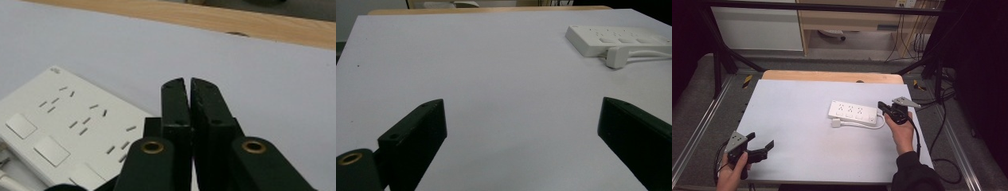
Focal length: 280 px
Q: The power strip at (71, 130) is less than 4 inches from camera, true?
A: No.
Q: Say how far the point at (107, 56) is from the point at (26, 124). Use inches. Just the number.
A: 5.2
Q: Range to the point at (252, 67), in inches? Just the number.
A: 11.5
